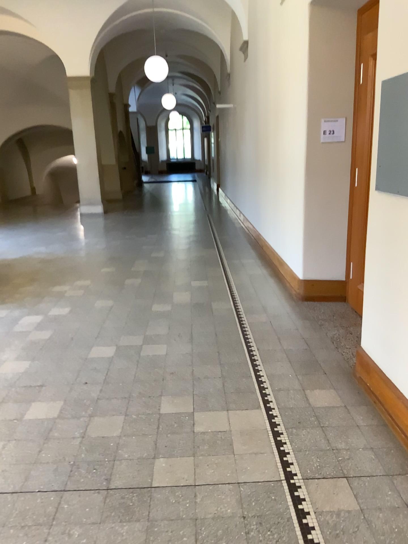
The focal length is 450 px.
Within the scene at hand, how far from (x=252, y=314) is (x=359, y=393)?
4.91 feet

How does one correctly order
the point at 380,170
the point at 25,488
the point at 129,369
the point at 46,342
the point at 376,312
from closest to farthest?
the point at 25,488 → the point at 380,170 → the point at 376,312 → the point at 129,369 → the point at 46,342

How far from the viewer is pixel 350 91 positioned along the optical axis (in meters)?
4.10

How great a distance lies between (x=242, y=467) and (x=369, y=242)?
149 centimetres

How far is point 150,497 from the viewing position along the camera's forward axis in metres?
2.03

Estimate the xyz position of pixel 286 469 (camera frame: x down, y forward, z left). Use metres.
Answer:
(0.98, 2.18, -0.40)

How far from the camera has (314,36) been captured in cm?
403

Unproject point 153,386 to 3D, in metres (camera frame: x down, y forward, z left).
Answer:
(0.80, 3.00, 0.33)

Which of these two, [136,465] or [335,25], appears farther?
[335,25]

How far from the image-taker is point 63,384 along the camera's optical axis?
121 inches

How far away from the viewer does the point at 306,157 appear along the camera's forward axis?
4230mm

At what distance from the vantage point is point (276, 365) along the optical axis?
323 cm

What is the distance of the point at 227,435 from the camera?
2467 mm

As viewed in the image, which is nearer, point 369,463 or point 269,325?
point 369,463

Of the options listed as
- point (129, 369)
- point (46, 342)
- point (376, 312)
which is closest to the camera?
point (376, 312)

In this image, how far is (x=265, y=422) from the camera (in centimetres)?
256

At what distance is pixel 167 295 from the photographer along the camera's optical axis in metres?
4.81

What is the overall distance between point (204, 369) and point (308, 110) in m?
2.54

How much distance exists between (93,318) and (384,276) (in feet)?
8.77

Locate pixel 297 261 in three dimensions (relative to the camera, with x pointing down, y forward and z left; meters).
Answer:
(-0.05, 4.59, -0.96)

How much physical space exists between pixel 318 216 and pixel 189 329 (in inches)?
65.5

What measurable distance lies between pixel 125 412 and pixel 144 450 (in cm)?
39

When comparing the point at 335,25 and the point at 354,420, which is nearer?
the point at 354,420
